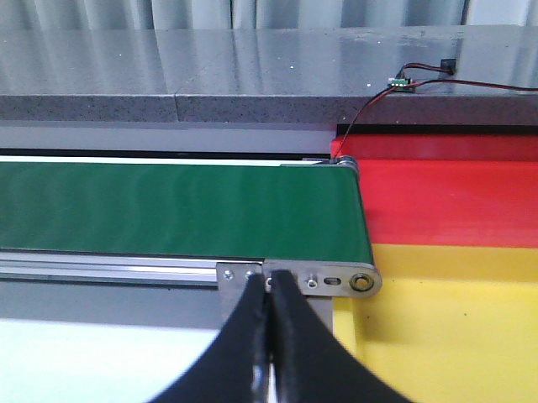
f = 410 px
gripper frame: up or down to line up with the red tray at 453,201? Down
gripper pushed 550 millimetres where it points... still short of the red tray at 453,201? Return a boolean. False
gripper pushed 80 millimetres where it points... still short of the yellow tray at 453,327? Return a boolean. True
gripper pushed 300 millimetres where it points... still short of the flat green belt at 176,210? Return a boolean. False
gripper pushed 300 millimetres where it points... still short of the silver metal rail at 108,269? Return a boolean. False
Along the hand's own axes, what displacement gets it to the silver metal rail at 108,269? 0.12 metres to the left, 0.09 metres down, 0.17 metres forward
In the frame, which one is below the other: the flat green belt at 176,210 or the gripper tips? The gripper tips
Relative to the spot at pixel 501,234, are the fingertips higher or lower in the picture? Lower
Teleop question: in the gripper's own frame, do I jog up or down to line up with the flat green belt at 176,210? Down
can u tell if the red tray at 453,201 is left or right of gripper Right
